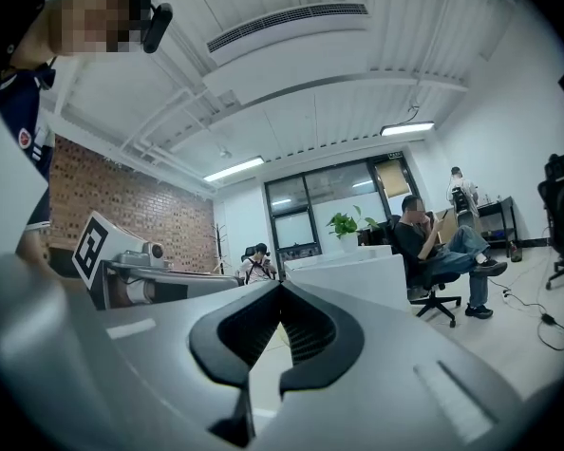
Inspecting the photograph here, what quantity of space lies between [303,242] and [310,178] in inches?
58.52

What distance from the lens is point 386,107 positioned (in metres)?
1.651

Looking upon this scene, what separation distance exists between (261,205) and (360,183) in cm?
230.2

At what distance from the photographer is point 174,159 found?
188.3 centimetres

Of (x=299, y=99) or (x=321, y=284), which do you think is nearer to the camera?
(x=321, y=284)

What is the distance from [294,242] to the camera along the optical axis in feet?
10.484

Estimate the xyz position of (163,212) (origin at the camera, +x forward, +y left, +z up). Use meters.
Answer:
(2.094, 2.070, 0.207)

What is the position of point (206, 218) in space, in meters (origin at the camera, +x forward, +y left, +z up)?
(3.171, 1.788, 0.143)

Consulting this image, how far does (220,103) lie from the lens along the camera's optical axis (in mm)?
1430

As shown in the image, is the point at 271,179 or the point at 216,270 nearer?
the point at 216,270

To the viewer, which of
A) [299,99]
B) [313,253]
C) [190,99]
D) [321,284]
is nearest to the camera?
[321,284]

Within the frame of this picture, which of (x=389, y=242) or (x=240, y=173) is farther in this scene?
(x=240, y=173)

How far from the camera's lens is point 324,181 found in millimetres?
3138

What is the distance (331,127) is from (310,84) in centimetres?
111.8

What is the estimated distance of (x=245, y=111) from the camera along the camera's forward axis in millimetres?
1469

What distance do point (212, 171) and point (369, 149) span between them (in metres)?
3.485

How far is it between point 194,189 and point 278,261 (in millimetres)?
2465

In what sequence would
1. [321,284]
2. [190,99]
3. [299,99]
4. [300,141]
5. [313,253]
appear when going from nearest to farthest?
[321,284] < [190,99] < [299,99] < [300,141] < [313,253]

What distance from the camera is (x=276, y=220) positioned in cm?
334.3

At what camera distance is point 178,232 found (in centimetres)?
234.3

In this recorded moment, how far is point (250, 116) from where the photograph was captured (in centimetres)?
174.1

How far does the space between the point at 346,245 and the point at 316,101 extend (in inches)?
83.30

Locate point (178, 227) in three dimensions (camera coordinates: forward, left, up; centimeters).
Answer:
(235.7, 194.8, -5.7)
